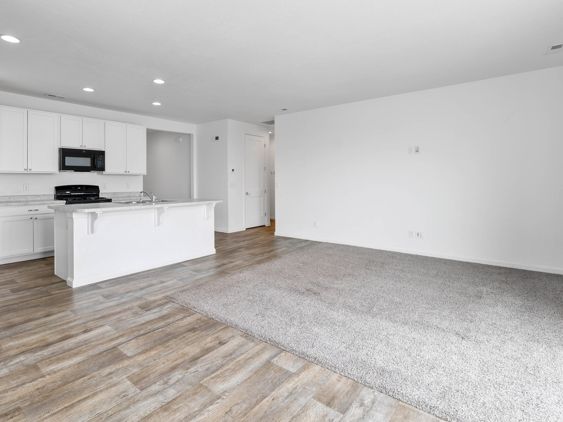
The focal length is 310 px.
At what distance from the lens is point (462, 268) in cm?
453

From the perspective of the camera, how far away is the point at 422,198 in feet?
17.1

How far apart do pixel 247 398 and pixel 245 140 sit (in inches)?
251

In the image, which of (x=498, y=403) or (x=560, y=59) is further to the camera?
(x=560, y=59)

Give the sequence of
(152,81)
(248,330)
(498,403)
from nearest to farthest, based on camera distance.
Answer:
(498,403) → (248,330) → (152,81)

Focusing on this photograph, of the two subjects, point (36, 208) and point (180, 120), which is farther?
point (180, 120)

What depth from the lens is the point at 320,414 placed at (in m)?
1.67

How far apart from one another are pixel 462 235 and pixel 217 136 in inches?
206

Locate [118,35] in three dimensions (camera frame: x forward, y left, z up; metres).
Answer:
(2.87, 1.60, 1.71)

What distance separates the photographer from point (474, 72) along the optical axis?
431 cm

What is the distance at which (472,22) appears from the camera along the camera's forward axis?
292 cm

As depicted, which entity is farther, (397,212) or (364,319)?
(397,212)

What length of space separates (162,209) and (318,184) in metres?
3.19

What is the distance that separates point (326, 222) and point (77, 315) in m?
4.54

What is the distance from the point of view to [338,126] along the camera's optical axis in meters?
5.94

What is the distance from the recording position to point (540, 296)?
11.5ft

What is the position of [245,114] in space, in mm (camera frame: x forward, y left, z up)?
(6489, 785, 2058)

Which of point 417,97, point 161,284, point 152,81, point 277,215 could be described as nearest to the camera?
point 161,284

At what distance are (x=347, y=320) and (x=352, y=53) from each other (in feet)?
9.27

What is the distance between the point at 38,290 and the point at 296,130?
5.09 metres

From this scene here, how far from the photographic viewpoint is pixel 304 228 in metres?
6.58

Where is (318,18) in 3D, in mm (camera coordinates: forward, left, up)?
(2707, -315, 1691)

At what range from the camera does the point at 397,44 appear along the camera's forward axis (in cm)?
332
